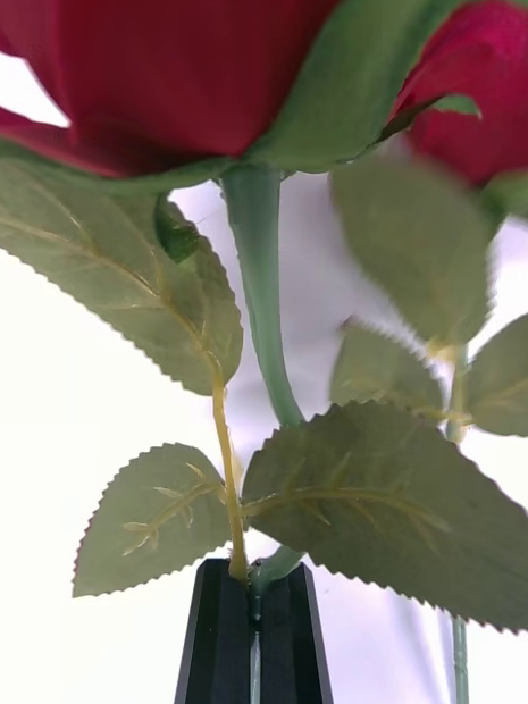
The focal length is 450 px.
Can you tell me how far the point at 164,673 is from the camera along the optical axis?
0.170m

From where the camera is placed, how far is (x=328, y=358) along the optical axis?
0.572 feet

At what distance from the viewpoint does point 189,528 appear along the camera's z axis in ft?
0.318

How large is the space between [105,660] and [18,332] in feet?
0.410

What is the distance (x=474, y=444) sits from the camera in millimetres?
197

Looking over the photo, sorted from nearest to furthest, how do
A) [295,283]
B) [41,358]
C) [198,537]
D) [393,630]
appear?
[198,537], [41,358], [295,283], [393,630]

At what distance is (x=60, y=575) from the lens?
0.156 m

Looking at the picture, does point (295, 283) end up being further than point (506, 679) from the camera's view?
No

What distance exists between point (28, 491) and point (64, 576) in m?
0.034

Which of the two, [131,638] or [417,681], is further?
[417,681]

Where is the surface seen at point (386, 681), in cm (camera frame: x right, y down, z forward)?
(5.5, 14.9, 19.9)

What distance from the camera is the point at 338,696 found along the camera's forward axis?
0.193m

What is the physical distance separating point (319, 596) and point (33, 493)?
0.396ft

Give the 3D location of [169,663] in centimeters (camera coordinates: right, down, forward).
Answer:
(-3.6, 12.1, 17.0)

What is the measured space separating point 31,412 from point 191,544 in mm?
84

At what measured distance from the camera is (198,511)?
0.097 metres

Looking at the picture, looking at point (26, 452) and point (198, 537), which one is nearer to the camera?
point (198, 537)

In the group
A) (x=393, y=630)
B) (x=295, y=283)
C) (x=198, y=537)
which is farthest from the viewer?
(x=393, y=630)

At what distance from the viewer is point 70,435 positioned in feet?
0.501

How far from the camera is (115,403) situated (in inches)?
6.13

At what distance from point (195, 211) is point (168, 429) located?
79mm

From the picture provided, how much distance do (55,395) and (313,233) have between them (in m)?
0.110

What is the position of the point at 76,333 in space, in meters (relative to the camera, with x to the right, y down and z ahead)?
(-0.064, -0.006, 0.150)
